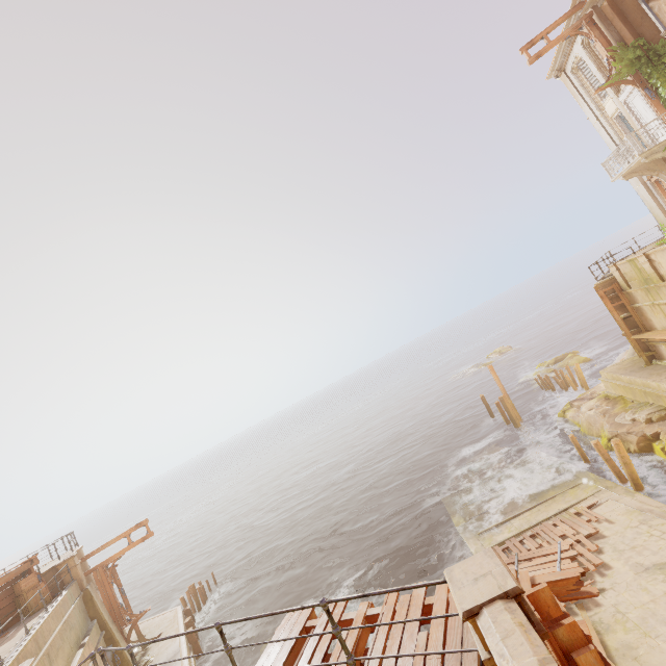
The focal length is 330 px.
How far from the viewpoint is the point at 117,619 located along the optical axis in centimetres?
1758

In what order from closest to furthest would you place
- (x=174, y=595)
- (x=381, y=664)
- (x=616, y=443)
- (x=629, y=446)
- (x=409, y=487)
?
(x=381, y=664)
(x=616, y=443)
(x=629, y=446)
(x=409, y=487)
(x=174, y=595)

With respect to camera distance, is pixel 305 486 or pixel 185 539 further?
pixel 185 539

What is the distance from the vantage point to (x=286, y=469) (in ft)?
212

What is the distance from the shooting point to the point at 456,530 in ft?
63.7

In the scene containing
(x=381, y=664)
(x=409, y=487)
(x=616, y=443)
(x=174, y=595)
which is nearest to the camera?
(x=381, y=664)

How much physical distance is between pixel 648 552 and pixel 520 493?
7.90 meters

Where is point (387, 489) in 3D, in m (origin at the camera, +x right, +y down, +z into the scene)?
(4.98, 14.29, 30.38)

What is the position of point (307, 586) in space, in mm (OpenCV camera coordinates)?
(-1675, 16646, 21875)

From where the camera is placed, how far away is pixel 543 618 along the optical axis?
3.26m

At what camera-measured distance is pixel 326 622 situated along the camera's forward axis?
5156mm

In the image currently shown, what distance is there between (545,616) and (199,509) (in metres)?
84.0

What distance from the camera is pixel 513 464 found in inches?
854

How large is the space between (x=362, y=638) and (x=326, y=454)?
189 feet

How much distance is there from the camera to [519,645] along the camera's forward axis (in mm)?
2275

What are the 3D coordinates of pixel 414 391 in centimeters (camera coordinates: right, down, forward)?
(1864, 1342, 7600)

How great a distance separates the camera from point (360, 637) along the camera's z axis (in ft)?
15.4

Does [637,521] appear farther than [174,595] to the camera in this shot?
No

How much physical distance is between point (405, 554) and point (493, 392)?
28.6 m

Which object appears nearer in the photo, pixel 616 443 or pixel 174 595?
pixel 616 443

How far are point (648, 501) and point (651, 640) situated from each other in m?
7.05

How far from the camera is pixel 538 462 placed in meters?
20.3

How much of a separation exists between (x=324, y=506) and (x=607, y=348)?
3533 cm
